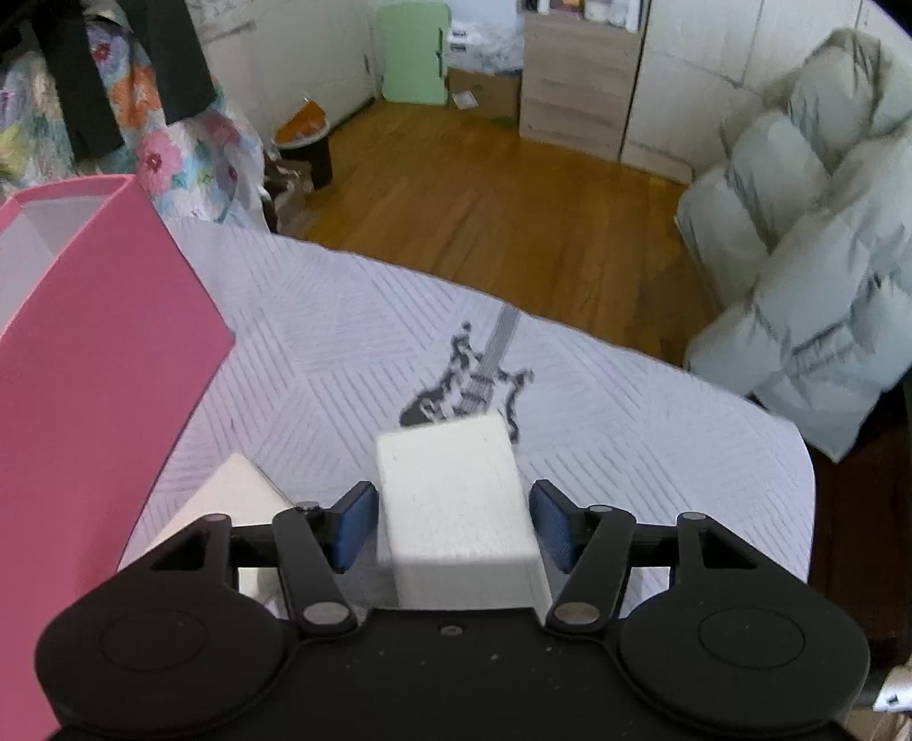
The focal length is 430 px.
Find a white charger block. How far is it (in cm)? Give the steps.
Position in the image: (460, 533)
Endpoints: (386, 544), (528, 512)
Size in pixels = sqrt((528 - 386)**2 + (544 - 512)**2) = 146 px
True size ~ 4.4 cm
Depth = focal length * true size / size in pixels = 430 * 4.4 / 146 = 13.0 cm
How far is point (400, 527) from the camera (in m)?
0.124
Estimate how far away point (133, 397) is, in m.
0.144
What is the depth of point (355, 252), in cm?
128.6
